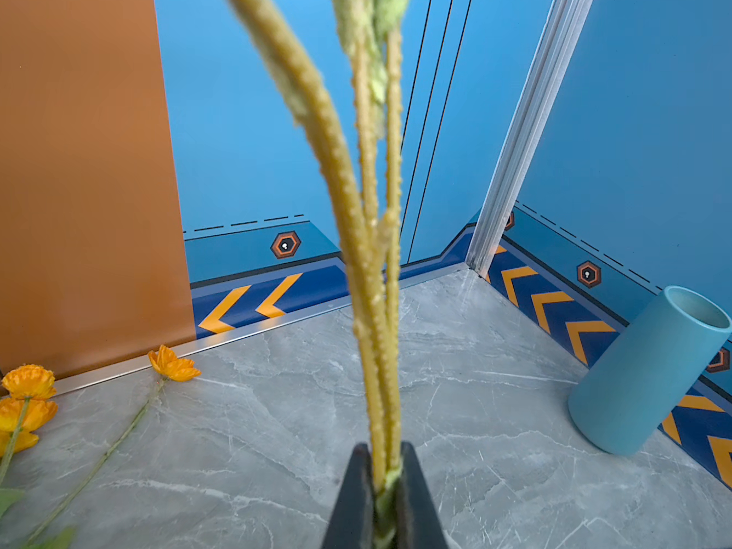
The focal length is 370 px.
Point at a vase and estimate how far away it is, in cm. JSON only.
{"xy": [636, 384], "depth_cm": 44.9}
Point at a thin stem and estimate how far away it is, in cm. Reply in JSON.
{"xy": [161, 381], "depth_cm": 46.3}
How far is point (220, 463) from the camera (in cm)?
40.1
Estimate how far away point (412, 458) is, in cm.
8.5
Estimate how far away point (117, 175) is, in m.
0.389
